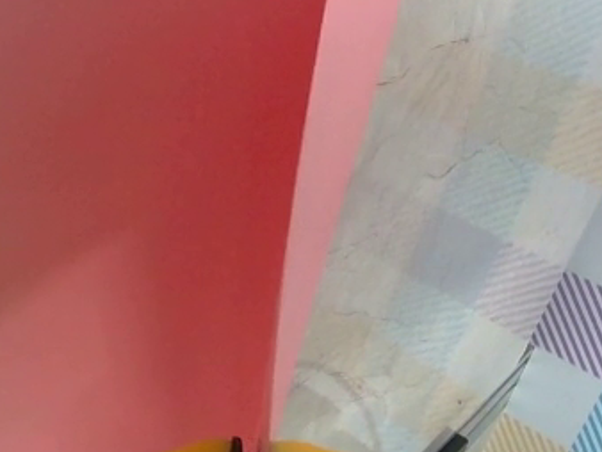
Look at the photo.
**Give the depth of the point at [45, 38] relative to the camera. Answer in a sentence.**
The point at [45, 38] lies at roughly 0.086 meters from the camera.

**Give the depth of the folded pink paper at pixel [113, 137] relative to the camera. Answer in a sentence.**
The folded pink paper at pixel [113, 137] lies at roughly 0.104 meters from the camera.

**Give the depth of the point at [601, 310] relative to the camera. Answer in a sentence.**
The point at [601, 310] lies at roughly 0.697 meters from the camera.

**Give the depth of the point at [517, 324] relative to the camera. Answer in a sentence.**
The point at [517, 324] lies at roughly 0.565 meters from the camera.

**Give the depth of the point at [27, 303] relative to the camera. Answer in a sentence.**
The point at [27, 303] lies at roughly 0.104 meters from the camera.

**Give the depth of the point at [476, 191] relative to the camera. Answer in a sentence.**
The point at [476, 191] lies at roughly 0.288 meters from the camera.

